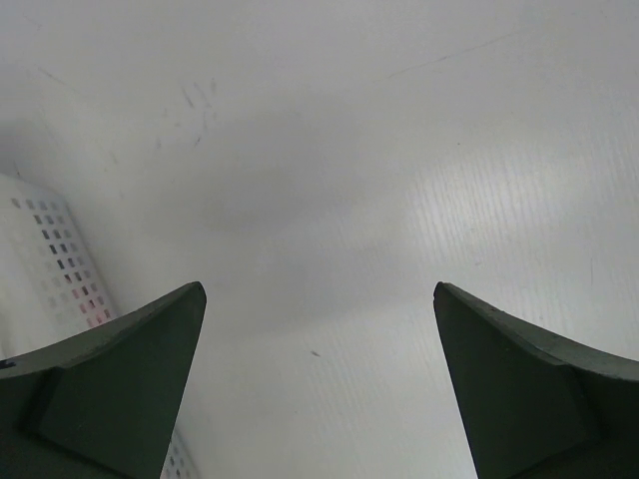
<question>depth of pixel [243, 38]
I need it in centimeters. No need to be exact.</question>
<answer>approximately 27 centimeters</answer>
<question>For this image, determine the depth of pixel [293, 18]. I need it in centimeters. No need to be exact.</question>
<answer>approximately 26 centimeters</answer>
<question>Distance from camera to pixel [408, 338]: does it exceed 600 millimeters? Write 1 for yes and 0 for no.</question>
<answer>0</answer>
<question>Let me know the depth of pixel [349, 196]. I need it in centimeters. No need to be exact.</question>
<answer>approximately 27 centimeters</answer>
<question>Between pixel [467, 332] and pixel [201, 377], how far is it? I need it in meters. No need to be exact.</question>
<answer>approximately 0.25 meters</answer>
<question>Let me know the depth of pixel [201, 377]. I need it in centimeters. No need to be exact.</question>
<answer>approximately 31 centimeters</answer>
